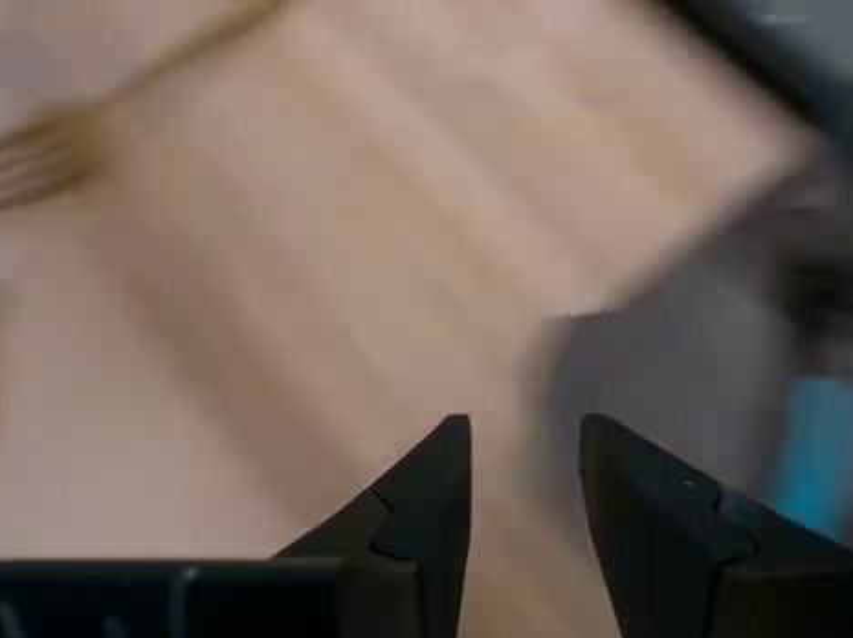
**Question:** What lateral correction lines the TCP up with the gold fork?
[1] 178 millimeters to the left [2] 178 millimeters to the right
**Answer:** [1]

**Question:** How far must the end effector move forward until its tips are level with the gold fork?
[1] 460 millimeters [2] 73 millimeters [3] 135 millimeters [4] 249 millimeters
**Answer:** [3]

